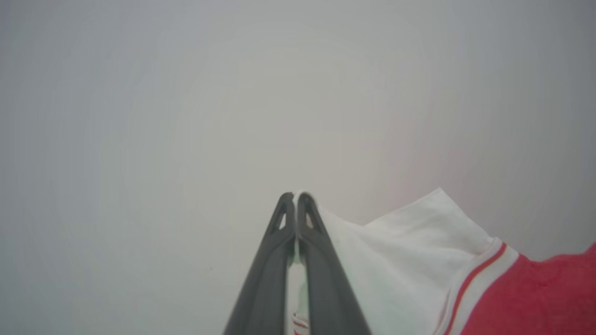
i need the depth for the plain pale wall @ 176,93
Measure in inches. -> It's about 12.5 in away.
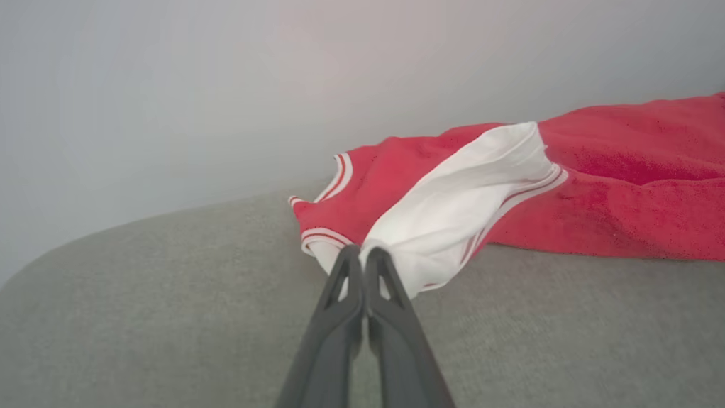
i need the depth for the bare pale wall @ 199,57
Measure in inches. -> It's about 13.4 in away.
